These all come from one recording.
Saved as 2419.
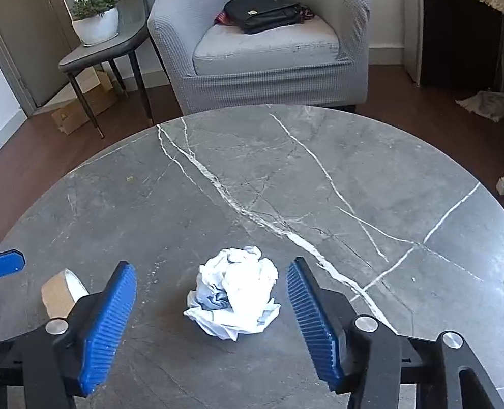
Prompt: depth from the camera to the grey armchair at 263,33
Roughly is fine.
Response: About 958 mm

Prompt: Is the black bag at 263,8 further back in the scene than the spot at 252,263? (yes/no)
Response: Yes

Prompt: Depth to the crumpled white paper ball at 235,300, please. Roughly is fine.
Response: About 157 mm

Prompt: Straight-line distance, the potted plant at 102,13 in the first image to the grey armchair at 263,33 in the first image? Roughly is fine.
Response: About 702 mm

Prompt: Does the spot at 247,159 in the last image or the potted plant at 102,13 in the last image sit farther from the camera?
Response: The potted plant at 102,13 in the last image

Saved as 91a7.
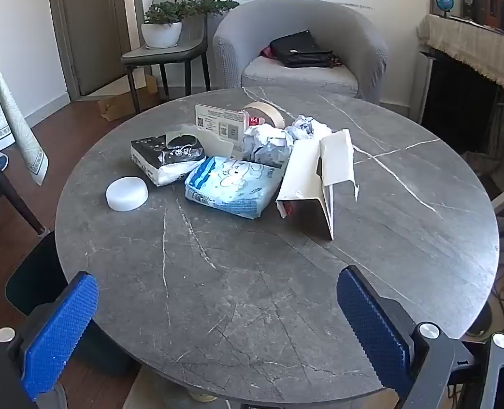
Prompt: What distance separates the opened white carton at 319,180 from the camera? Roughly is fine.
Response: About 212 mm

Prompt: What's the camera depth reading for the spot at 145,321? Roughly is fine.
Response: About 167 mm

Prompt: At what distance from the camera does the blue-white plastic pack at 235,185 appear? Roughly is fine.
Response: About 257 mm

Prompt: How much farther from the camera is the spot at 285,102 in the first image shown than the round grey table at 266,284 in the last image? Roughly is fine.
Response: 829 mm

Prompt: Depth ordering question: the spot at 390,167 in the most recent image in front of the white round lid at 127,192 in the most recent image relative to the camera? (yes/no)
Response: No

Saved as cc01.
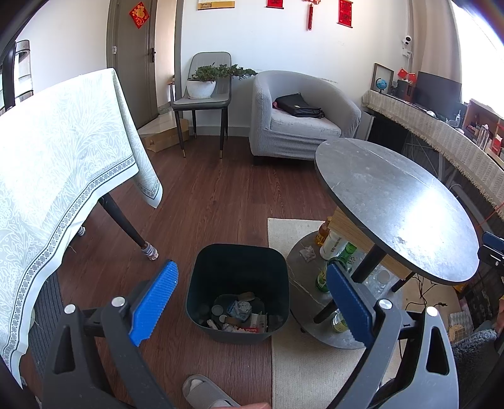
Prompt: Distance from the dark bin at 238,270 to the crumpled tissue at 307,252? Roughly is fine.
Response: About 259 mm

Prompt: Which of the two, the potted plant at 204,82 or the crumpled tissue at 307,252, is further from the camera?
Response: The potted plant

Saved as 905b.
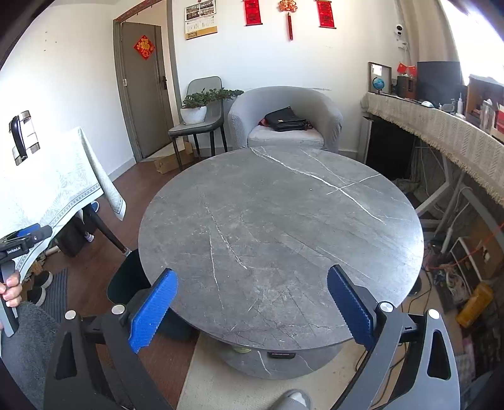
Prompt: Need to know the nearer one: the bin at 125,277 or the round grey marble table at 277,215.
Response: The round grey marble table

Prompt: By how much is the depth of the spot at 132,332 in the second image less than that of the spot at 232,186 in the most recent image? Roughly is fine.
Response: 188 mm

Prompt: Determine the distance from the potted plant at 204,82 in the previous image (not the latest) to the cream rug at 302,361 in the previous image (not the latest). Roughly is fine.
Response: About 1605 mm

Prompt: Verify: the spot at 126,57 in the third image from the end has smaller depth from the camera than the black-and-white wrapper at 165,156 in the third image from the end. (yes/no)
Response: No

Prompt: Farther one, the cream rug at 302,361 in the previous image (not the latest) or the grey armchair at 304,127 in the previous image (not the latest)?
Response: The grey armchair

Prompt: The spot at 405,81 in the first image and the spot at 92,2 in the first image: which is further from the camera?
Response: The spot at 405,81 in the first image

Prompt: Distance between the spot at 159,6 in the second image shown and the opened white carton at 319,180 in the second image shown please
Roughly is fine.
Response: About 1450 mm

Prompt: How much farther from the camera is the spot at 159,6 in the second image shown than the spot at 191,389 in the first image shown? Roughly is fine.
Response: 1024 mm

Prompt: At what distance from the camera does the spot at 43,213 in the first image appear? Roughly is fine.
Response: About 275 mm

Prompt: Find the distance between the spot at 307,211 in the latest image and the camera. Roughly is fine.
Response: About 275 mm

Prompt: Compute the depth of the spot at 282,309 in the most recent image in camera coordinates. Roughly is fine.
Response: About 162 mm

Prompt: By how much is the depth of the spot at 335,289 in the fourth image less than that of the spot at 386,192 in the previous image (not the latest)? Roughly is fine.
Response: 198 mm

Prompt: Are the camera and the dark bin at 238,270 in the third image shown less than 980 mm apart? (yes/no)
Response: Yes

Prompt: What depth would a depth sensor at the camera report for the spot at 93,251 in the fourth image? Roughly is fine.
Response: About 935 mm

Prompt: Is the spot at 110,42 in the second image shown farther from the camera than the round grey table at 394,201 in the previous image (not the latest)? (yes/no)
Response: Yes

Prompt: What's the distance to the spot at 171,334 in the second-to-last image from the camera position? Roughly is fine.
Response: About 514 mm

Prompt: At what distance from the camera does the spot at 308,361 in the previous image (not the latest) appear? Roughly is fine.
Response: About 467 mm

